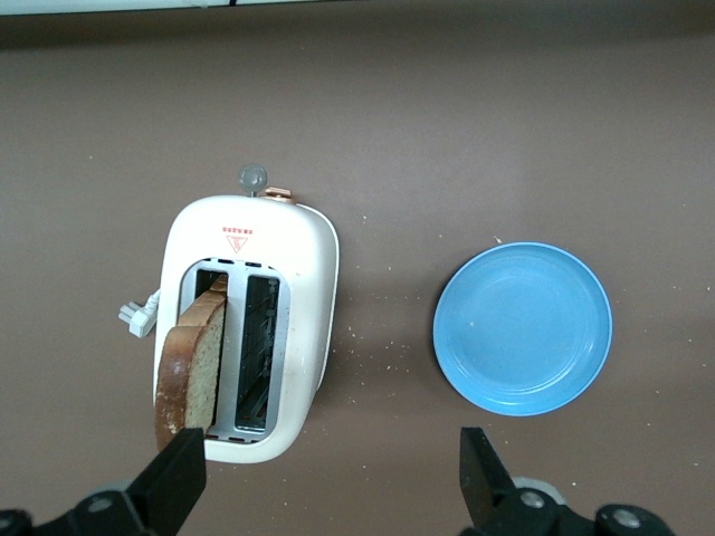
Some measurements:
- Does the blue plate measure less than 40 centimetres from side to side?
- Yes
- I'd like to know which is nearer the camera: the bread slice or the white toaster. Reply in plain English.
- The nearer one is the bread slice.
